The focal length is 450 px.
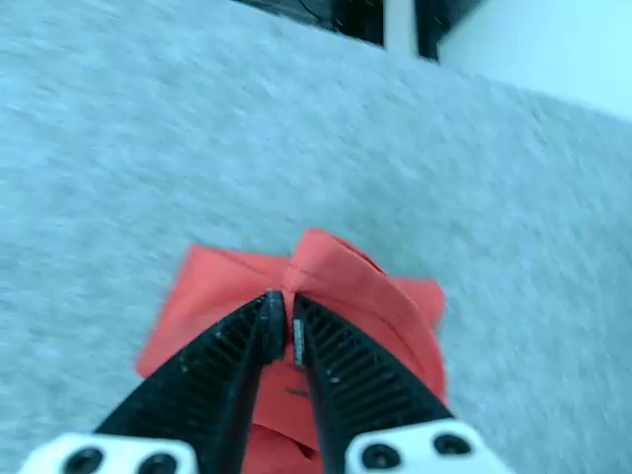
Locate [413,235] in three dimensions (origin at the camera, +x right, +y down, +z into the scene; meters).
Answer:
(0.082, 0.002, 0.339)

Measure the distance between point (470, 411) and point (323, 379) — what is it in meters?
0.264

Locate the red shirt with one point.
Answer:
[367,296]

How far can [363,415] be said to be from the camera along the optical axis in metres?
0.084

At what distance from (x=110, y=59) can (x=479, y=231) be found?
29.9 cm

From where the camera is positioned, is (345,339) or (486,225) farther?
(486,225)

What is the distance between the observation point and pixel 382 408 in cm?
8.6

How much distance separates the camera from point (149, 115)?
30.6 cm

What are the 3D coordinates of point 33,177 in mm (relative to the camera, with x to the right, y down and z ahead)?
(-166, -34, 276)

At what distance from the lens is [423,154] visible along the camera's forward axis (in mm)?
360

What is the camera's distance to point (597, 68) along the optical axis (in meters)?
0.586

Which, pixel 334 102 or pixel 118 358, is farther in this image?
pixel 334 102

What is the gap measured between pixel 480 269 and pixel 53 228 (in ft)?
0.979

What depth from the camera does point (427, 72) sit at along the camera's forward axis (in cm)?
38.1

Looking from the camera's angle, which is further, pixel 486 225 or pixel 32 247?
pixel 486 225

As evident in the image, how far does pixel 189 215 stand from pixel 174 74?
4.08 inches

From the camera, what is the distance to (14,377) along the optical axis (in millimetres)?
247

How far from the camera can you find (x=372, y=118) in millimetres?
355
